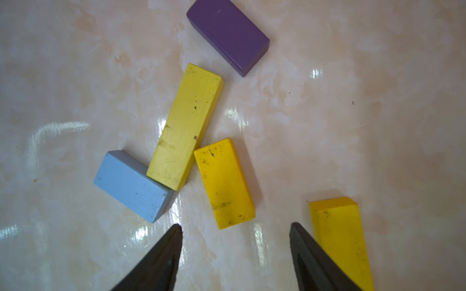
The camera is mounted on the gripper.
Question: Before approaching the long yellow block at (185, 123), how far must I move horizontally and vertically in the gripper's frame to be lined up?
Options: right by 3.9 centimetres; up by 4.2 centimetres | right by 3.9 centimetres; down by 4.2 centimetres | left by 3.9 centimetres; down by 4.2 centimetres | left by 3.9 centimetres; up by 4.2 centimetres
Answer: left by 3.9 centimetres; up by 4.2 centimetres

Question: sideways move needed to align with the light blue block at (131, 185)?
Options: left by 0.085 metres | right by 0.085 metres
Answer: left by 0.085 metres

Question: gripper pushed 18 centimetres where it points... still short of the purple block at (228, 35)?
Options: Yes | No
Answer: No

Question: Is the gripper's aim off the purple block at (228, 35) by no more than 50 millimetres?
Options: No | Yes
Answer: No

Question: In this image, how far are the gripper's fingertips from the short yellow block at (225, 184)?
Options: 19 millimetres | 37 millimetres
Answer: 37 millimetres

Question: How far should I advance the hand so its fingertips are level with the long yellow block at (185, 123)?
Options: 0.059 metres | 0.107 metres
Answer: 0.059 metres

